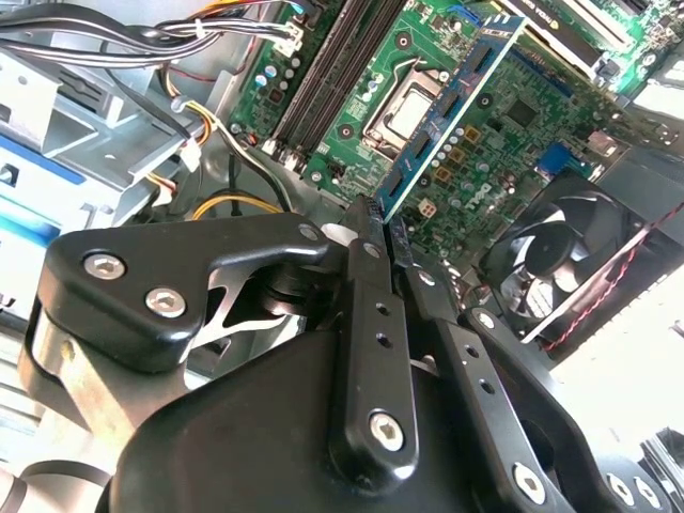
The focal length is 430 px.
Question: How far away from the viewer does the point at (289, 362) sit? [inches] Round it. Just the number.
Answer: 3

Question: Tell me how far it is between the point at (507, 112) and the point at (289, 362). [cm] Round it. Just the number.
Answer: 30

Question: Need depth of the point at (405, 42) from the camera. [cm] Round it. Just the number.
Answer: 29

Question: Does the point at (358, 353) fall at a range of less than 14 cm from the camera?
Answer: yes

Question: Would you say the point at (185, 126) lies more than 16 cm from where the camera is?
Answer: yes

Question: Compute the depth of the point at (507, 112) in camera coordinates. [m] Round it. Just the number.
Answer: 0.32

